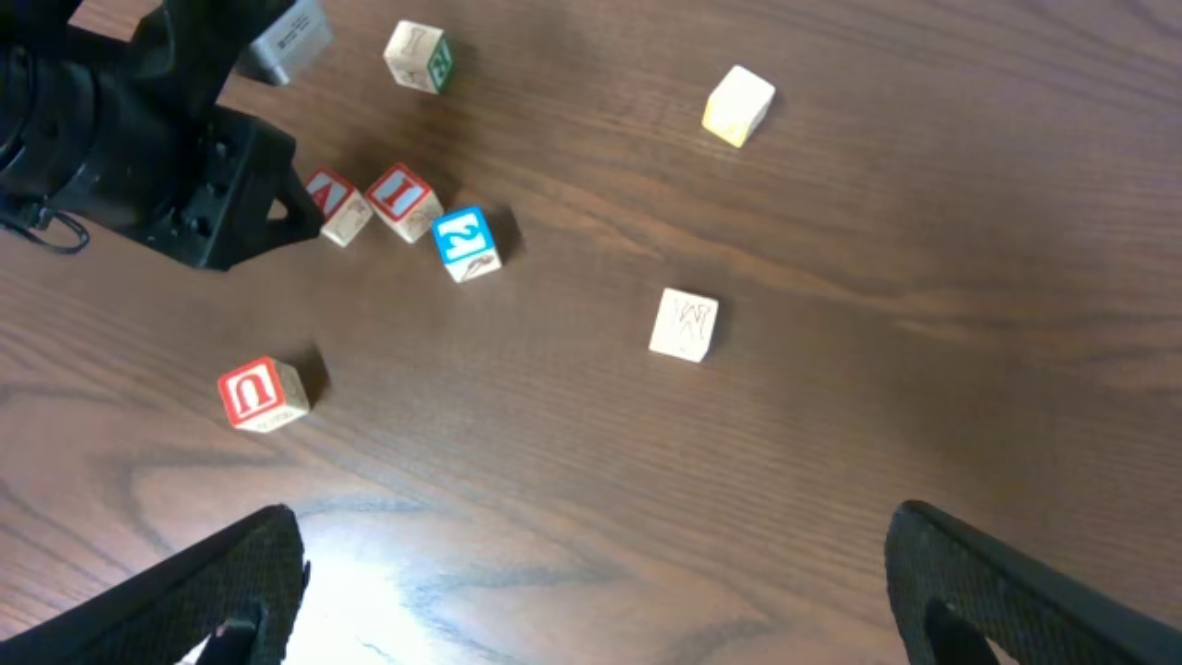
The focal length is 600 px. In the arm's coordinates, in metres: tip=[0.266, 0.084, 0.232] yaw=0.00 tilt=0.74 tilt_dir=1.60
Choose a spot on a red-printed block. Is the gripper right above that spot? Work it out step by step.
Red-printed block: at (261, 388)
Spot straight below the gripper: (601, 529)
Gap right in the image: about -0.182 m
Gap up in the image: about 0.071 m
Image right, in the arm's axes = (cos(yaw), sin(yaw)) = (cos(0.00), sin(0.00)) = (1.000, 0.000)
Image up, in the arm's axes = (-sin(yaw), cos(yaw)) = (0.000, 1.000)
Move = gap right * image right + gap up * image up = -0.182 * (1.000, 0.000) + 0.071 * (0.000, 1.000) = (-0.182, 0.071) m
Goal = tip + move = (0.266, 0.084) + (-0.182, 0.071) = (0.084, 0.155) m
Distance to move = sqrt((-0.182)^2 + 0.071^2) = 0.195 m
Lined up (within 0.02 m)? 0.195 >= 0.02, so no
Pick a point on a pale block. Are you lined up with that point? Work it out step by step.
Pale block: at (684, 331)
Spot straight below the gripper: (601, 529)
Gap right in the image: about 0.046 m
Gap up in the image: about 0.102 m
Image right, in the arm's axes = (cos(yaw), sin(yaw)) = (cos(0.00), sin(0.00)) = (1.000, 0.000)
Image up, in the arm's axes = (-sin(yaw), cos(yaw)) = (0.000, 1.000)
Move = gap right * image right + gap up * image up = 0.046 * (1.000, 0.000) + 0.102 * (0.000, 1.000) = (0.046, 0.102) m
Goal = tip + move = (0.266, 0.084) + (0.046, 0.102) = (0.312, 0.186) m
Distance to move = sqrt(0.046^2 + 0.102^2) = 0.112 m
Lined up (within 0.02 m)? 0.112 >= 0.02, so no
